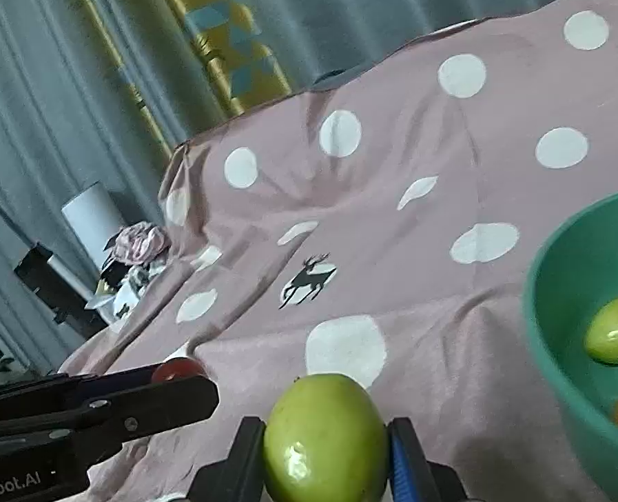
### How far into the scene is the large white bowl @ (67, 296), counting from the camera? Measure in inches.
This photo doesn't show any large white bowl.

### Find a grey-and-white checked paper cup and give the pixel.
This image doesn't seem to have a grey-and-white checked paper cup in it.

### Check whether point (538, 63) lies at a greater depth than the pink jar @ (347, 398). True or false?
I don't see any pink jar in this image.

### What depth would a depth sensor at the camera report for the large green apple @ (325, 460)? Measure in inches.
~3.6 inches

